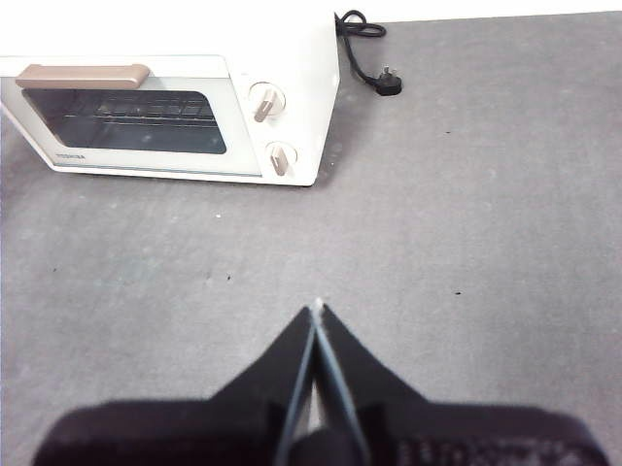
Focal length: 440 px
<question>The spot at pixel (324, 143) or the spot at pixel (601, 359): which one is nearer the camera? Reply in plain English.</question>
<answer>the spot at pixel (601, 359)</answer>
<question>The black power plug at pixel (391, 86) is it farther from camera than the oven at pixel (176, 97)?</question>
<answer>Yes</answer>
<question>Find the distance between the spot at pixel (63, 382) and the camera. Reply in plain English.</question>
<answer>Roughly 43.9 cm.</answer>
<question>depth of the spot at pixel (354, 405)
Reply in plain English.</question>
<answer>Approximately 7.7 cm.</answer>
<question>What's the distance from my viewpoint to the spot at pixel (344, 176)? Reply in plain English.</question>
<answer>Approximately 56.5 cm.</answer>
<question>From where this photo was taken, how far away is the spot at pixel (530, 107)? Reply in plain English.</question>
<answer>The camera is 60.0 cm from the spot at pixel (530, 107).</answer>
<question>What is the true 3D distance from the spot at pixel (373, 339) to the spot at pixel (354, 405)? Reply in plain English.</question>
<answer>I'd say 36.6 cm.</answer>
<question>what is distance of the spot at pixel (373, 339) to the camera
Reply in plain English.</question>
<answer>The depth is 43.2 cm.</answer>
